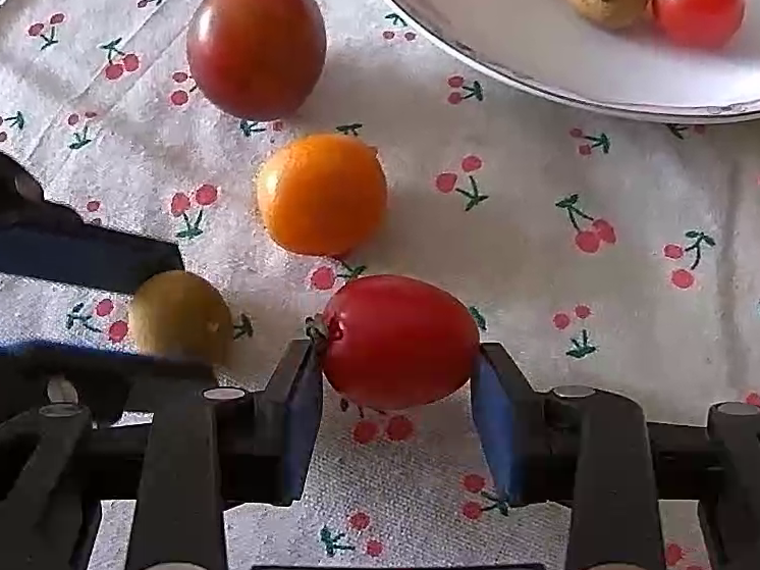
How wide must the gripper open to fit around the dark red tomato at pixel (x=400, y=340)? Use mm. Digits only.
29
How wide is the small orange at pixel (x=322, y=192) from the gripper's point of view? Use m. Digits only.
0.033
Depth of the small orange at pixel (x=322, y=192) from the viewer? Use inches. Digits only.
7.3
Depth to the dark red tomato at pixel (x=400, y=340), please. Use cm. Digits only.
14.3
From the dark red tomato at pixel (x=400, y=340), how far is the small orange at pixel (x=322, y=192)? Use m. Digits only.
0.054
